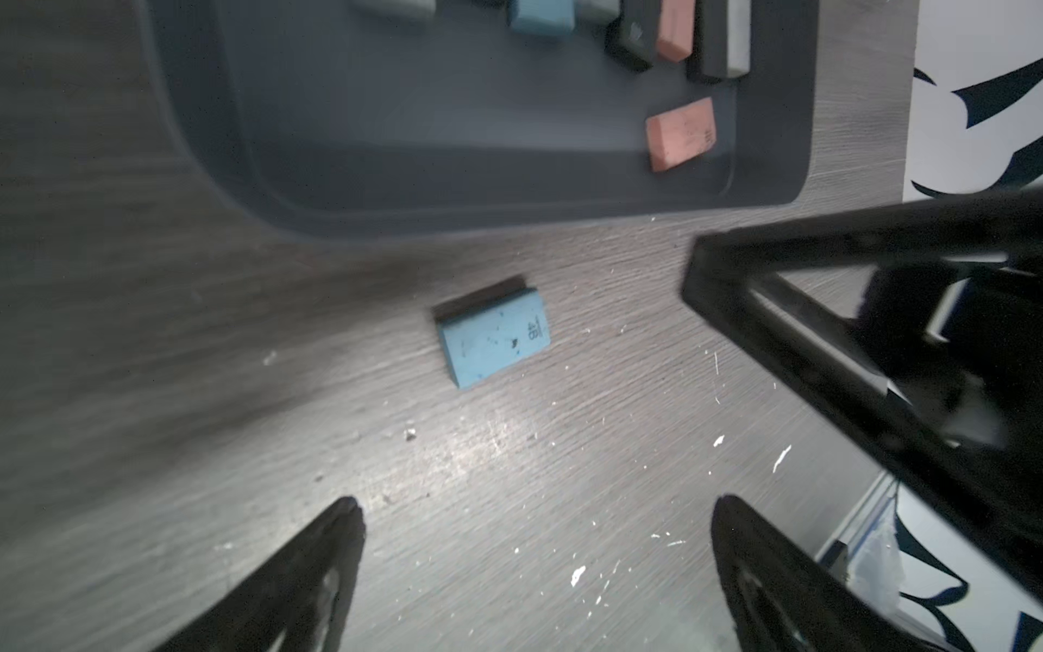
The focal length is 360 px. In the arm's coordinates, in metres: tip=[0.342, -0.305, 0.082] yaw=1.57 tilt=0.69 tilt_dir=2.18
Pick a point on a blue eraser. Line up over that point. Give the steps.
Blue eraser: pixel (494, 336)
Spot straight below the gripper: (443, 433)
Error right in the picture ~ 0.018 m
Error up in the picture ~ 0.038 m
Picture right, in the arm's axes = (cos(yaw), sin(yaw)) = (cos(1.57), sin(1.57)) = (0.001, 1.000)
Picture up, in the arm's axes = (-sin(yaw), cos(yaw)) = (-1.000, 0.001)
Move = error right * picture right + error up * picture up = 0.018 * (0.001, 1.000) + 0.038 * (-1.000, 0.001) = (-0.038, 0.018) m
Goal = tip + move = (0.342, -0.305) + (-0.038, 0.018) = (0.304, -0.287) m
Length of the move = sqrt((-0.038)**2 + 0.018**2) = 0.042 m
Lined up already (within 0.02 m)? 0.042 >= 0.02, so no
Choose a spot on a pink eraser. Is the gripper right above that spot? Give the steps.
Pink eraser: pixel (682, 130)
Spot straight below the gripper: (443, 433)
Error right in the picture ~ 0.122 m
Error up in the picture ~ 0.129 m
Picture right, in the arm's axes = (cos(yaw), sin(yaw)) = (cos(1.57), sin(1.57)) = (0.001, 1.000)
Picture up, in the arm's axes = (-sin(yaw), cos(yaw)) = (-1.000, 0.001)
Move = error right * picture right + error up * picture up = 0.122 * (0.001, 1.000) + 0.129 * (-1.000, 0.001) = (-0.129, 0.122) m
Goal = tip + move = (0.342, -0.305) + (-0.129, 0.122) = (0.213, -0.183) m
Length of the move = sqrt((-0.129)**2 + 0.122**2) = 0.178 m
Lined up (within 0.02 m)? 0.178 >= 0.02, so no
